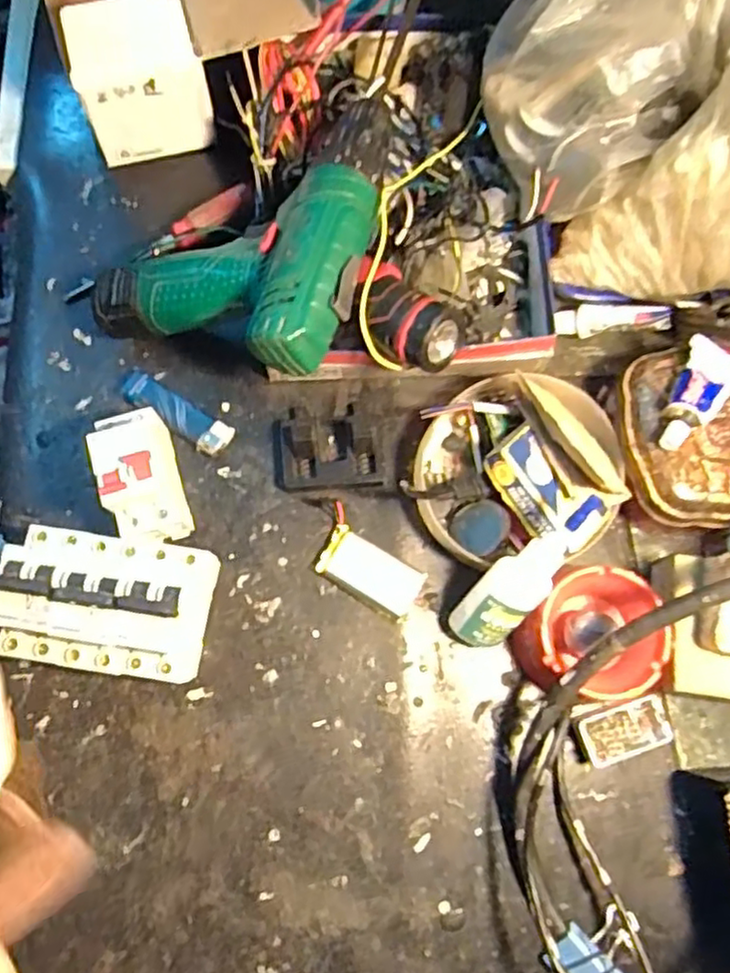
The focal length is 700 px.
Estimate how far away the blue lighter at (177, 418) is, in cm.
47.4
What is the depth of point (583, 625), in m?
0.414
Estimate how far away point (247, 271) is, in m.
0.425
